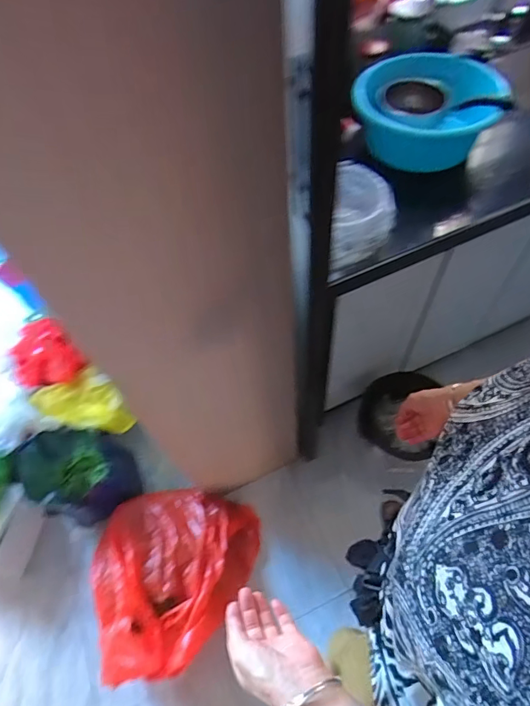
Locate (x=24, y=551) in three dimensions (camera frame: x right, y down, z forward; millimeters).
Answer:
(-680, 561, 1241)

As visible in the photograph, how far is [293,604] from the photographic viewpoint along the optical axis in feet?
4.08

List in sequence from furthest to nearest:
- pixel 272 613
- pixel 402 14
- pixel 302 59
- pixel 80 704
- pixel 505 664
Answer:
pixel 80 704
pixel 402 14
pixel 272 613
pixel 302 59
pixel 505 664

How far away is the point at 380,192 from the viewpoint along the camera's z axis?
2.802 ft

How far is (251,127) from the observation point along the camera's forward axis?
547 mm

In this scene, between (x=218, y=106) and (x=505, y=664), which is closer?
(x=505, y=664)

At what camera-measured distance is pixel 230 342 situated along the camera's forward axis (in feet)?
2.79

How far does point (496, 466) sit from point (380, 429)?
1086 mm

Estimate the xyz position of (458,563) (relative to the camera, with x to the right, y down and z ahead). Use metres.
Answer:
(0.110, 0.120, 0.251)

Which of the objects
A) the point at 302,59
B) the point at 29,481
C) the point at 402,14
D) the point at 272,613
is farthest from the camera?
the point at 29,481

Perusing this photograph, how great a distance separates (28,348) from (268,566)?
3.188 ft

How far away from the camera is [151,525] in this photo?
3.993 ft

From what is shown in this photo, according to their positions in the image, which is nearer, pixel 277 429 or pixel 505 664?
pixel 505 664

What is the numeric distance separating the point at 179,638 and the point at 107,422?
594 mm

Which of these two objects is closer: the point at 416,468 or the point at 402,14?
the point at 402,14

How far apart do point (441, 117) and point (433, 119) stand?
1.7cm

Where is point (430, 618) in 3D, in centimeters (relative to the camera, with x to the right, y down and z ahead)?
(9.7, 15.5, 25.7)

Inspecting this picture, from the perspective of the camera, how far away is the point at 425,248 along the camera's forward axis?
0.90 metres

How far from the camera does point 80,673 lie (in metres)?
1.21

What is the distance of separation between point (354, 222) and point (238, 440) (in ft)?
2.11

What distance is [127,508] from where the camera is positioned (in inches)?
49.57

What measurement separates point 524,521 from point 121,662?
113.7 cm

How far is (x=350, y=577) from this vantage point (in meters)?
1.30
